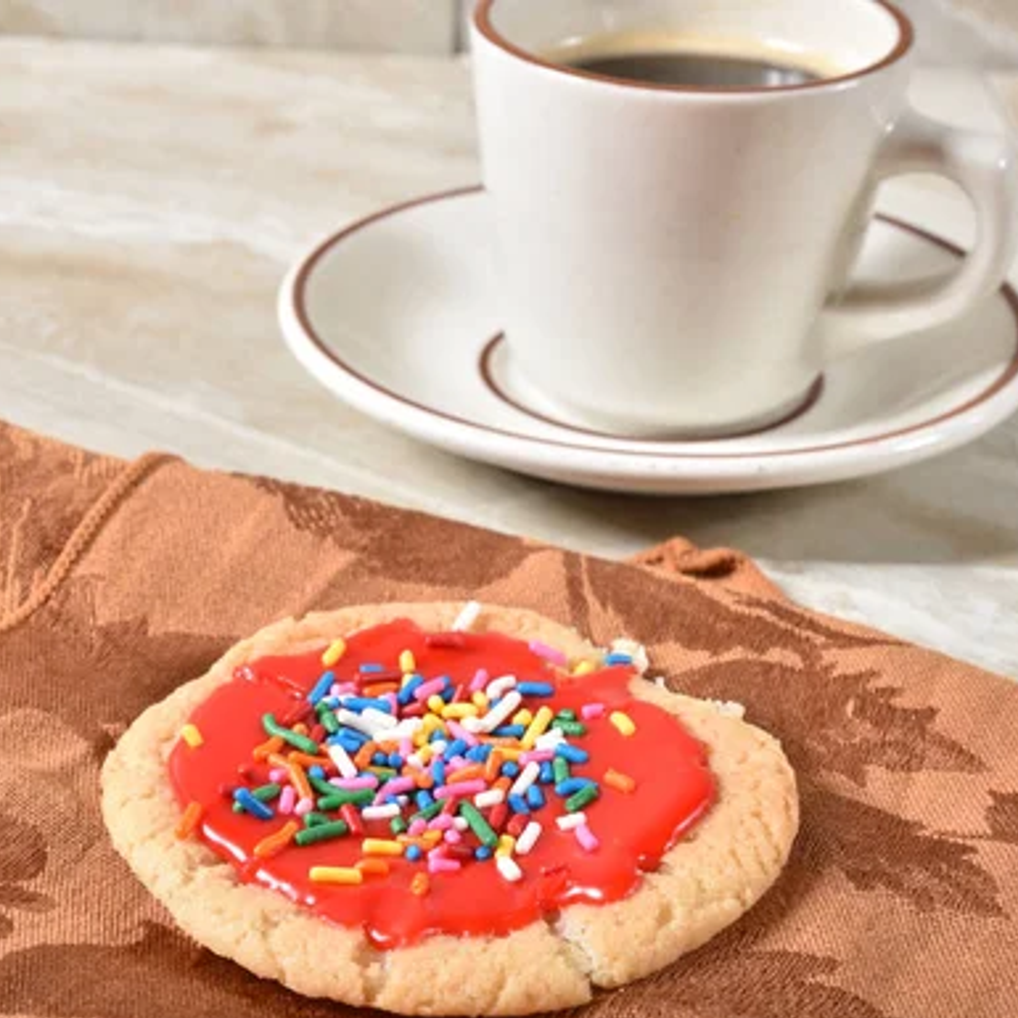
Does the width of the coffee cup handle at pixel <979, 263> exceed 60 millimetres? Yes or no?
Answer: No
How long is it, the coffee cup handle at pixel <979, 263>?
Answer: 49 millimetres
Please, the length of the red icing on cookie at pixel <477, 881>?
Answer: 79 millimetres
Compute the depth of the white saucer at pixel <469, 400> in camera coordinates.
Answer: 542 millimetres
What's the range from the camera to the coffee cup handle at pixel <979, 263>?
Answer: 521 millimetres
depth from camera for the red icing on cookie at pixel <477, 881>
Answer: 403 millimetres
